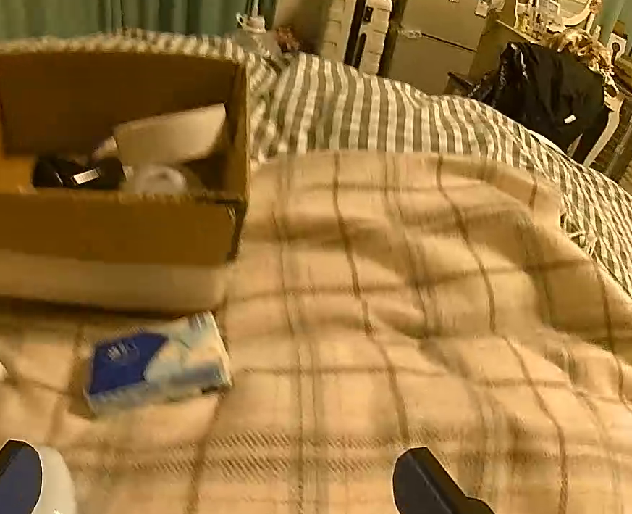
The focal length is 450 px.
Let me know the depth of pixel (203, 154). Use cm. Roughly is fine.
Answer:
28 centimetres
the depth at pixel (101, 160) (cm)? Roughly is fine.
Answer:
30 centimetres
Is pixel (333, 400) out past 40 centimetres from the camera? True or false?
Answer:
False
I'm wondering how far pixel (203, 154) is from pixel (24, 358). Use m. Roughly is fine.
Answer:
0.17 metres
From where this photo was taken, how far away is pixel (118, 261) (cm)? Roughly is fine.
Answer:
23 centimetres
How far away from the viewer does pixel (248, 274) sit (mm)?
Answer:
316 millimetres
